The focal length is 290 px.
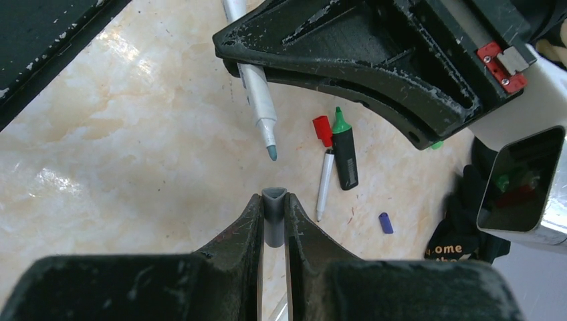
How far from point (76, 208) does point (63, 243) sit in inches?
1.16

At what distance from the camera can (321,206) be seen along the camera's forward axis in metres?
0.333

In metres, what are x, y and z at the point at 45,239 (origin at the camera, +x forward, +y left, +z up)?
(0.215, 0.180, -0.058)

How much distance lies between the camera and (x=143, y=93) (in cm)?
23.1

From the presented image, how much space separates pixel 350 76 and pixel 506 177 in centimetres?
8.3

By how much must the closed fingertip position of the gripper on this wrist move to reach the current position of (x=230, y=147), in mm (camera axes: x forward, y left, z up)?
(126, 47, 35)

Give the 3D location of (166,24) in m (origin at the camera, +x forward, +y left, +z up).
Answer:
(0.231, 0.095, 0.111)

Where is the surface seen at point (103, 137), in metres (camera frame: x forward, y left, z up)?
(0.223, 0.140, 0.019)

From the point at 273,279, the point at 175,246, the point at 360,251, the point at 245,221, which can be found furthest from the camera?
the point at 360,251

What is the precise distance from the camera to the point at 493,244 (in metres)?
0.438

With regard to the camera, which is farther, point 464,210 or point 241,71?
point 464,210

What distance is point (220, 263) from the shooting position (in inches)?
2.63

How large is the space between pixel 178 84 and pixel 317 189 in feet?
0.608

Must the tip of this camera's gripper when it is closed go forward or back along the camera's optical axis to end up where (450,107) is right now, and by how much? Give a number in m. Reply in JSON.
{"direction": "back", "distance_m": 0.039}

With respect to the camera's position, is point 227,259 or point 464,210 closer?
point 227,259

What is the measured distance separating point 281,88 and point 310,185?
0.368 feet

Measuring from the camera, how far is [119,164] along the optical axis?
231 millimetres

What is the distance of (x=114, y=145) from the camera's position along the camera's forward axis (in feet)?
0.746

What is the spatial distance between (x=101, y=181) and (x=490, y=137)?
0.261 meters

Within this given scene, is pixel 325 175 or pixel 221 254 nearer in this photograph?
pixel 221 254

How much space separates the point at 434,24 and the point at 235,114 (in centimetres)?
19.2

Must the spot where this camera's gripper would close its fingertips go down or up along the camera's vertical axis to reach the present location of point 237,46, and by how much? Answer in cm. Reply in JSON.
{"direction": "up", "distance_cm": 7.8}

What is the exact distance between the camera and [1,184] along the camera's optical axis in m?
0.198

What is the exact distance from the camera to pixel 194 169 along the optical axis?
26.2 cm

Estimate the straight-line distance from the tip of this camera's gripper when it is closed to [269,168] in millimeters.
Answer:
151

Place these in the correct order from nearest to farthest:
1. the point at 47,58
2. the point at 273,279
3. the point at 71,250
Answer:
1. the point at 47,58
2. the point at 71,250
3. the point at 273,279

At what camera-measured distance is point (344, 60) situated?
0.126 m
